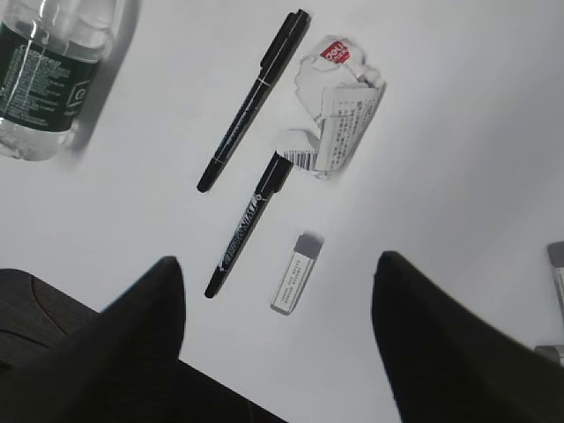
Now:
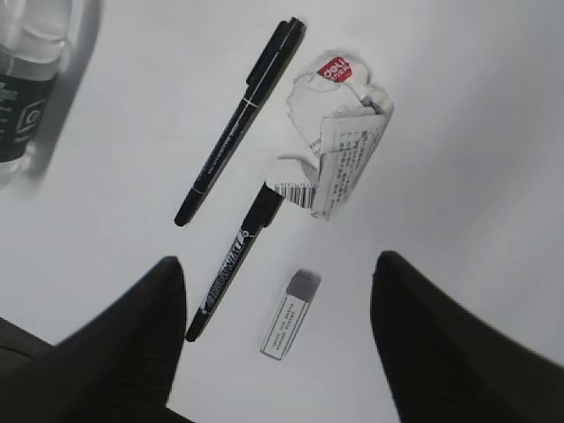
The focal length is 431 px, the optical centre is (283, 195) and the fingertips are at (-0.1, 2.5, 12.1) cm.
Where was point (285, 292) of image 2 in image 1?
[293, 249]
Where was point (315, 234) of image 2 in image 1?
[318, 195]
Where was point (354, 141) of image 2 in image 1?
[351, 110]
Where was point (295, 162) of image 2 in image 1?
[302, 133]
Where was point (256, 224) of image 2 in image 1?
[268, 189]
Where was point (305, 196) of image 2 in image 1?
[309, 161]
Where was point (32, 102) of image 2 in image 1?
[80, 81]
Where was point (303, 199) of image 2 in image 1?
[308, 163]
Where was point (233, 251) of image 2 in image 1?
[247, 213]
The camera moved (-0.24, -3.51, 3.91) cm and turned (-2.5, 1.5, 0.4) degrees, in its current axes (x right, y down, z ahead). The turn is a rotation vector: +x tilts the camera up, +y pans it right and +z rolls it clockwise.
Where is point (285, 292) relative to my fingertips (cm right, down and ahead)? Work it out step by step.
Same point in image 1: (293, 249)
Lens distortion: small
Corrected for the turn = (293, 249) rotated by (2.5, -1.5, -0.4) degrees = (282, 230)
Disparity in y = 230 - 292 = -62 px
Pixels from centre = 230 - 195 = 35 px
Depth = (focal length × move down - pixels from centre × move ahead) / disparity = (431 × (-3.51) - 35 × 3.91) / (-62) = (-1512.81 - 136.85) / (-62) = -1649.66 / (-62) = 26.6 cm
Right of the camera = (x - centre x) × depth / focal length = (285 - 283) × 26.6 / 431 = 0.1 cm
Down from the camera = (y - centre y) × depth / focal length = (292 - 195) × 26.6 / 431 = 6.0 cm
Offset = (right, down, depth) - fingertips = (0.1, 6.0, 26.6) - (-0.1, 2.5, 12.1) = (0.2, 3.5, 14.5) cm
Would the fingertips close on that exact spot? no
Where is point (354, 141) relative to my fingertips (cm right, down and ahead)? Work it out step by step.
Same point in image 1: (351, 110)
Lens distortion: small
Corrected for the turn = (351, 110) rotated by (2.5, -1.5, -0.4) degrees = (339, 90)
Disparity in y = 90 - 141 = -51 px
Pixels from centre = 90 - 195 = -105 px
Depth = (focal length × move down - pixels from centre × move ahead) / disparity = (431 × (-3.51) - (-105) × 3.91) / (-51) = (-1512.81 - (-410.55)) / (-51) = -1102.26 / (-51) = 21.6 cm
Right of the camera = (x - centre x) × depth / focal length = (354 - 283) × 21.6 / 431 = 3.6 cm
Down from the camera = (y - centre y) × depth / focal length = (141 - 195) × 21.6 / 431 = -2.7 cm
Offset = (right, down, depth) - fingertips = (3.6, -2.7, 21.6) - (-0.1, 2.5, 12.1) = (3.7, -5.2, 9.5) cm
Would the fingertips close on that exact spot? no
